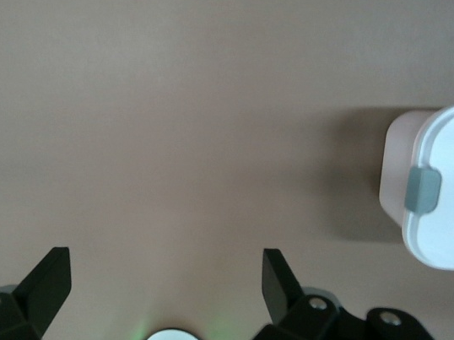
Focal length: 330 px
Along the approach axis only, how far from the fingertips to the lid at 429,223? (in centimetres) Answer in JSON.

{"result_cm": 27.7}

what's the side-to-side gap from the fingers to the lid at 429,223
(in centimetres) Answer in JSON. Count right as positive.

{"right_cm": 34.4}

